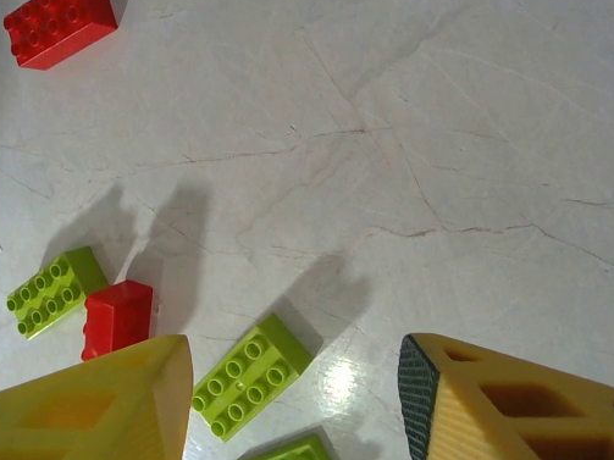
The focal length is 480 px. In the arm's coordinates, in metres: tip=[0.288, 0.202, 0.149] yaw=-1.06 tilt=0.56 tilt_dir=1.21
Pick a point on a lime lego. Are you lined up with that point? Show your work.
Lime lego: pixel (248, 375)
Going straight down, the gripper lands at: (407, 243)
Offset right in the picture ≈ -0.075 m
Offset up in the picture ≈ -0.068 m
Picture right, in the arm's axes = (cos(yaw), sin(yaw)) = (cos(-1.06), sin(-1.06)) = (0.489, -0.872)
Picture up, in the arm's axes = (-sin(yaw), cos(yaw)) = (0.872, 0.489)
Move = offset right × picture right + offset up × picture up = -0.075 × (0.489, -0.872) + (-0.068) × (0.872, 0.489) = (-0.096, 0.032) m
New position = tip + move = (0.288, 0.202) + (-0.096, 0.032) = (0.192, 0.234) m
Length of the move = √((-0.096)² + 0.032²) = 0.101 m
Lined up (within 0.02 m)? 0.101 ≥ 0.02, so no
